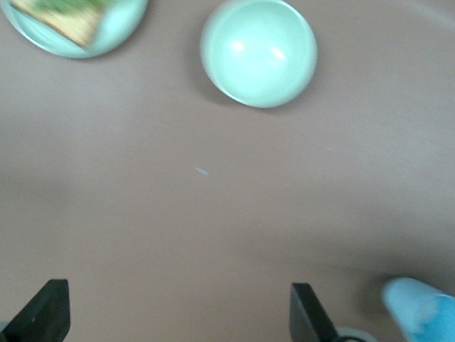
Question: Which way must you shift to be aligned with the blue cup at (x=421, y=325): left or right?
Answer: Right

Question: what's the forward distance to the blue cup at (x=421, y=325) from the fingertips along the gripper's pointing direction
Answer: 11.3 inches

Question: How much up or down, in gripper terms, separates the jaws' aim from the blue cup at (x=421, y=325)?
Answer: 6.7 inches down

